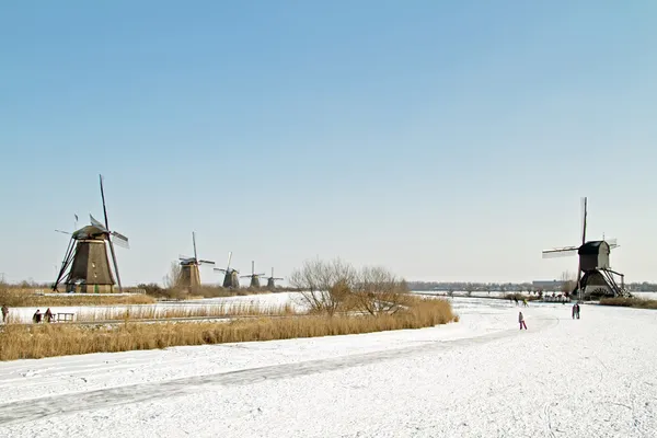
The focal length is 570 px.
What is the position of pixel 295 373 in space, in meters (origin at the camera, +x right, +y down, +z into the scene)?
(-0.87, 4.04, 14.85)

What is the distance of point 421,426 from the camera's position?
31.3 feet

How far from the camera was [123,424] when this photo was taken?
30.7 ft

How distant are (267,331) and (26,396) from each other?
44.8 feet

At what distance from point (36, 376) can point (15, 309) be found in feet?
101

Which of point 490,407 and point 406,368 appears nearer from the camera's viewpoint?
point 490,407

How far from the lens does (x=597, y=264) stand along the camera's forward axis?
249 feet

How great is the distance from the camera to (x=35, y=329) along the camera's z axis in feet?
69.1

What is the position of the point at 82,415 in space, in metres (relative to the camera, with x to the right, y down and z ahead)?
(-4.25, 3.40, 9.86)

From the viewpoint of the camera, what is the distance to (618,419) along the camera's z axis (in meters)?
10.1

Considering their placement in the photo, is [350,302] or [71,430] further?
[350,302]

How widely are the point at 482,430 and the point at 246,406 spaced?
437 cm

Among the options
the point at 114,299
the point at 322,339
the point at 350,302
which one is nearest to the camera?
the point at 322,339

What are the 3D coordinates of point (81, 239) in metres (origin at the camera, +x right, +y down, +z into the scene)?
(-26.71, 2.19, 61.66)

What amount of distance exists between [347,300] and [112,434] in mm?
29132

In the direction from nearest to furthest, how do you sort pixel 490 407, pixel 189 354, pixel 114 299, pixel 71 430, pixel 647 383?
1. pixel 71 430
2. pixel 490 407
3. pixel 647 383
4. pixel 189 354
5. pixel 114 299

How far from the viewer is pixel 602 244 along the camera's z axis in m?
77.2

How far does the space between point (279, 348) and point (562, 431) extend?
12.7 metres

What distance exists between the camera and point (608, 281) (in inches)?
2992

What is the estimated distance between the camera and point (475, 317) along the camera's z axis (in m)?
45.5

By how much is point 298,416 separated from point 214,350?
32.4 ft

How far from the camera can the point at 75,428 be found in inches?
354

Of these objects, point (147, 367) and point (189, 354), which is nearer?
point (147, 367)
